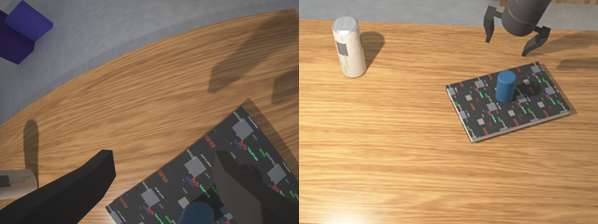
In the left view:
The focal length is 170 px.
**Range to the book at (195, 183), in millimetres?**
175

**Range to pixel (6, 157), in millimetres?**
355

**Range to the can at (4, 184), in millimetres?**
214

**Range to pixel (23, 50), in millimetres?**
1583

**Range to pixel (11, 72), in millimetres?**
1826

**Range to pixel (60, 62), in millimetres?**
1385

